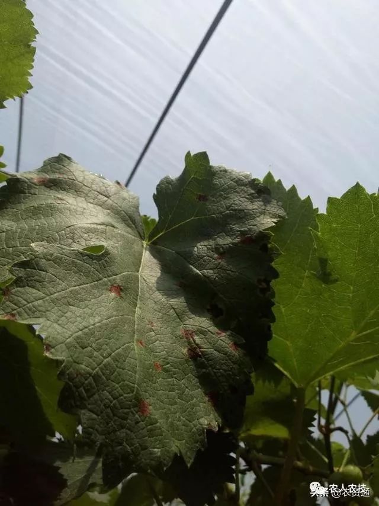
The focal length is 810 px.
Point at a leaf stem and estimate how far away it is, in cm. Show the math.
Location: (291, 448)
Edge pixels: (278, 505), (303, 388)
Size in pixels = sqrt((303 - 278)^2 + (505 - 388)^2) = 120 px
True size: about 7.0 cm
Distance from the camera = focal length * true size / size in pixels = 810 * 7.0 / 120 = 47.2 cm
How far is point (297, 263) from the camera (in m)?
0.479
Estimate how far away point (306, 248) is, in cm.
47.7
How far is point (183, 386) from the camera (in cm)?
39.7
